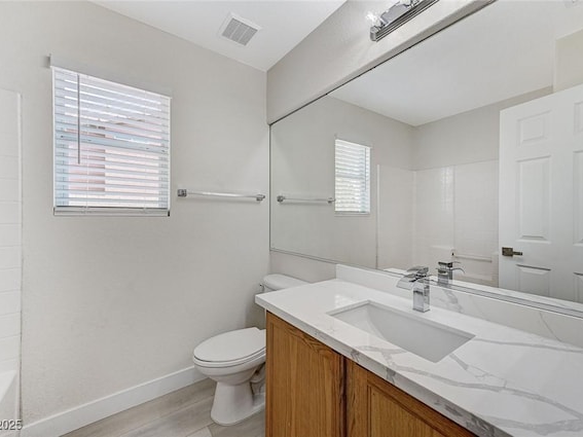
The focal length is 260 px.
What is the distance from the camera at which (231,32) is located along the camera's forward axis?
5.81 feet

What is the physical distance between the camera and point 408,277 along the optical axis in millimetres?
1120

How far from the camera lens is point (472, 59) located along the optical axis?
104cm

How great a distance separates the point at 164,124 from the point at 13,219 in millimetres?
952

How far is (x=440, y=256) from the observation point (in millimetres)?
1165

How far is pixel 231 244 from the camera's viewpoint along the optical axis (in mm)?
2093

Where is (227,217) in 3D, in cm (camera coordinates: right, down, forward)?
(-50, -1, 207)

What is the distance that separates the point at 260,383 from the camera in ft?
5.79

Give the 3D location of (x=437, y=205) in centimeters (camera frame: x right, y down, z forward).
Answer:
(64, -6, 116)

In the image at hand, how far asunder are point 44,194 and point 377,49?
6.27ft

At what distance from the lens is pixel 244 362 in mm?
1509

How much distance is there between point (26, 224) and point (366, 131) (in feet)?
6.21

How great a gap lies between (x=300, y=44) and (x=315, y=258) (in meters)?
1.53

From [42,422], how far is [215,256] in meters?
1.24

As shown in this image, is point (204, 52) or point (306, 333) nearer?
point (306, 333)

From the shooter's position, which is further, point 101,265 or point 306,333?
point 101,265

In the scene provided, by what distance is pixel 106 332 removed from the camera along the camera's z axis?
1.61 m

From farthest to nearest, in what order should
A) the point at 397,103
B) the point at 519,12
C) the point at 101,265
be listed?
the point at 101,265, the point at 397,103, the point at 519,12

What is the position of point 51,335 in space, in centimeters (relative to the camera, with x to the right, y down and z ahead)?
(-131, 64, 145)

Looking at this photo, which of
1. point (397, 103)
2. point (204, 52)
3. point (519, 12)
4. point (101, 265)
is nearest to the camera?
point (519, 12)

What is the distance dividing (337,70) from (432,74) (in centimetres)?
59

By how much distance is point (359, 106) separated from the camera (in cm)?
152

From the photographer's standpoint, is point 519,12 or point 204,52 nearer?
point 519,12
